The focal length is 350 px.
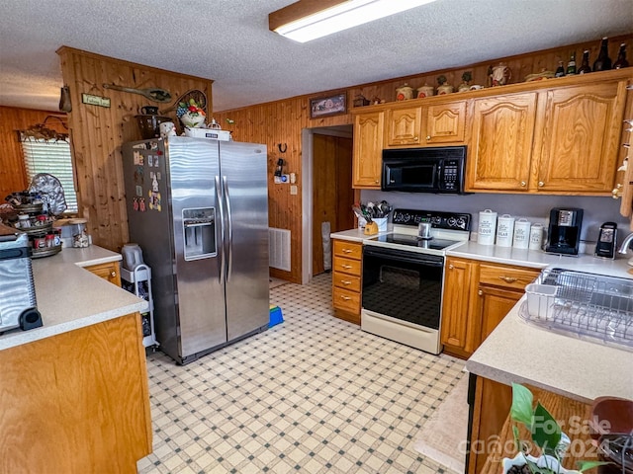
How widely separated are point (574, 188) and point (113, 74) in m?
3.72

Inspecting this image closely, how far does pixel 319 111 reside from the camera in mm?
4152

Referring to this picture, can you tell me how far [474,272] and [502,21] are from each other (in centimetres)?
168

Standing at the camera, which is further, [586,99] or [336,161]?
[336,161]

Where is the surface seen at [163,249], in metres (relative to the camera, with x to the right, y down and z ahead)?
(-1.18, 0.10, 2.72)

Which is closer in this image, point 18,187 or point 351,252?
point 351,252

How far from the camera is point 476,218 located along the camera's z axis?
318 centimetres

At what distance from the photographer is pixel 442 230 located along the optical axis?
3.34m

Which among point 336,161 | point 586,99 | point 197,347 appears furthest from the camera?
point 336,161

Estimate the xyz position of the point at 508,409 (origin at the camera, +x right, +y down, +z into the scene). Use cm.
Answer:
(65, 58, 119)

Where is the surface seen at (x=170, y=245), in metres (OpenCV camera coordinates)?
(-1.09, 0.06, 2.63)

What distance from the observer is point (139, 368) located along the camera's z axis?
1.68 metres

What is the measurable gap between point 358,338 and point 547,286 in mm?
1976

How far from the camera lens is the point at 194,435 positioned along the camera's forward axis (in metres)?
2.04

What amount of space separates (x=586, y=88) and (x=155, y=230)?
3.24 m

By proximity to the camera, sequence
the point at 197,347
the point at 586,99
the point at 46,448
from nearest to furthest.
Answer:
the point at 46,448 → the point at 586,99 → the point at 197,347

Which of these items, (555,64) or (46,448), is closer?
(46,448)

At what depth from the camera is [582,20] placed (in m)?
2.19

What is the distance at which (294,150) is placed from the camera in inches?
178

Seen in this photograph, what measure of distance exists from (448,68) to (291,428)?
10.4ft

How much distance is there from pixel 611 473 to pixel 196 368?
104 inches

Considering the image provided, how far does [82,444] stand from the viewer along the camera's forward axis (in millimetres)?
1524

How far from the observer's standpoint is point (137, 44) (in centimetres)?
264
